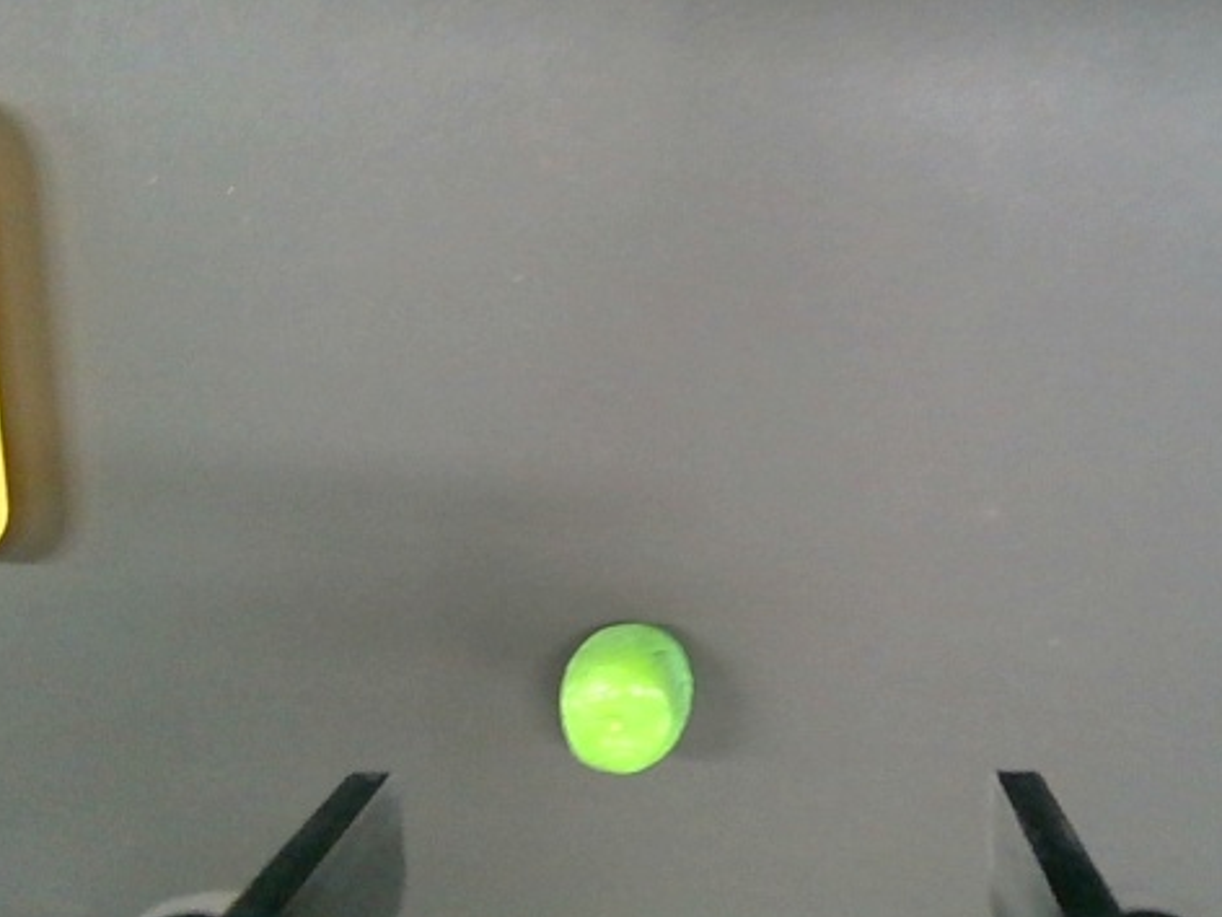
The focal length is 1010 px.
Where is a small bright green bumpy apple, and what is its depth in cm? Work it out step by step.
Pixel: (627, 685)
Edge pixels: (626, 625), (626, 773)
Size in the image = 773 - 625 = 148 px
True size ≈ 8.3 cm
Depth = focal length * true size / size in the image = 1010 * 8.3 / 148 = 56.6 cm
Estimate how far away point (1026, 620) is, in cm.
58.1
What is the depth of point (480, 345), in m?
0.559
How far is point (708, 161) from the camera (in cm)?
53.2
